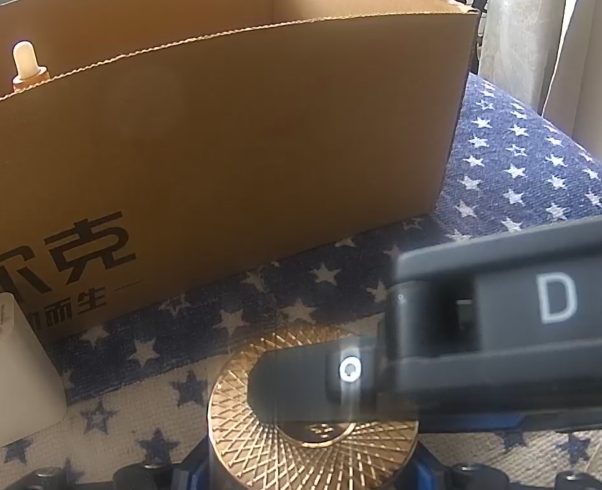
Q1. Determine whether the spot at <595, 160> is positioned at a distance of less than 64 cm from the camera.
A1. Yes

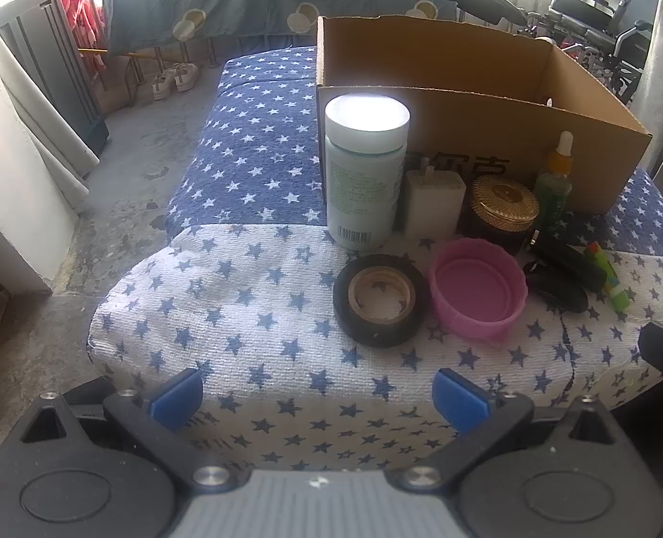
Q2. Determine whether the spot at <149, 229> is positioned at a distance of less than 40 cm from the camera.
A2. No

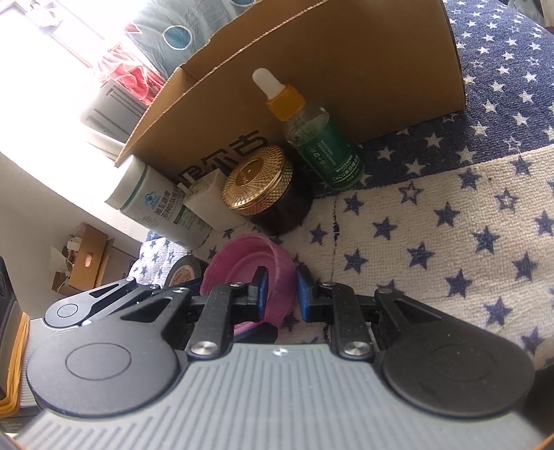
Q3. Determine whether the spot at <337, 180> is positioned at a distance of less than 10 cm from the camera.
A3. No

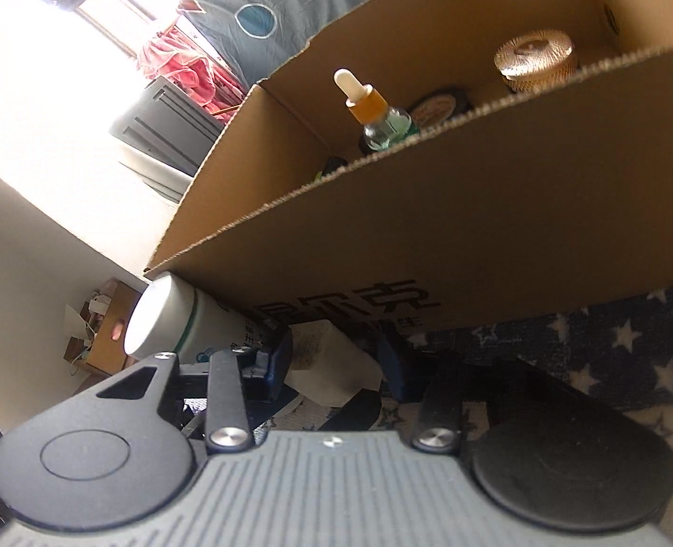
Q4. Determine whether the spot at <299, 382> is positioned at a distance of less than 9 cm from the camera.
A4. No

